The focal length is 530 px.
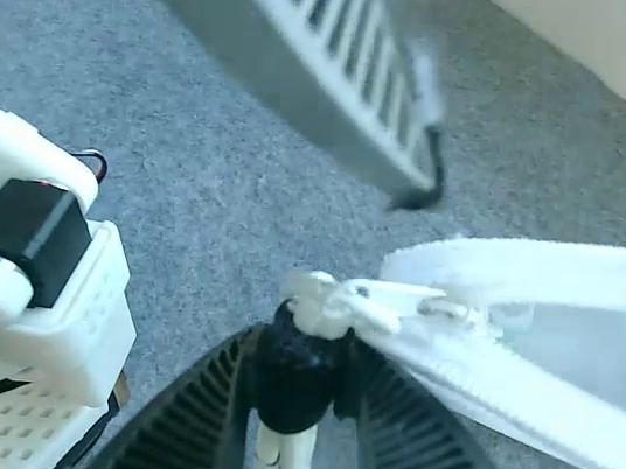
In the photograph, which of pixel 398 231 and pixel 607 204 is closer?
pixel 398 231

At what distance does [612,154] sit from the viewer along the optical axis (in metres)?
0.458

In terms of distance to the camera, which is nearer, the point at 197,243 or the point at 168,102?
the point at 197,243

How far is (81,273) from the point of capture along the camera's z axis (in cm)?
18.9

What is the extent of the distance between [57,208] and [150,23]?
0.358 m

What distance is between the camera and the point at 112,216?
0.335 metres

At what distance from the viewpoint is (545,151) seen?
1.463 feet

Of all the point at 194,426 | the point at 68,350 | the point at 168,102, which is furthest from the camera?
the point at 168,102

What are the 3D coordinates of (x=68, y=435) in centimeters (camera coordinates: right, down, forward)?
(-10.6, 8.7, 23.2)

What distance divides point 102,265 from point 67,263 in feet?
0.053

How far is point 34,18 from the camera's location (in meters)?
0.460

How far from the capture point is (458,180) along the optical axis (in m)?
0.404

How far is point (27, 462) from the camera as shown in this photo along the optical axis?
21.9cm

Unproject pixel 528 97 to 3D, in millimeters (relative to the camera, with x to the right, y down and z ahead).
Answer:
(205, -131, 498)

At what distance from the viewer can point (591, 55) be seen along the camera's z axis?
0.529 m

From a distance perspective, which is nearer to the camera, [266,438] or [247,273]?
[266,438]

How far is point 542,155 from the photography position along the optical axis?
0.441 metres

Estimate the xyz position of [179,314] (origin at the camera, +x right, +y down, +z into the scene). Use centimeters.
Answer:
(-7.5, 4.5, 29.9)

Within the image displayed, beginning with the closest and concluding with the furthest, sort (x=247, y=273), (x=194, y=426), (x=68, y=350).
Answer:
1. (x=194, y=426)
2. (x=68, y=350)
3. (x=247, y=273)

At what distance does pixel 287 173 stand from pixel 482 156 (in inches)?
6.51

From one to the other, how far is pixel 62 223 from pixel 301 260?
17.7 centimetres

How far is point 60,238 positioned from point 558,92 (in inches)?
19.19

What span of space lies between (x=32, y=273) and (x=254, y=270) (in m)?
0.166
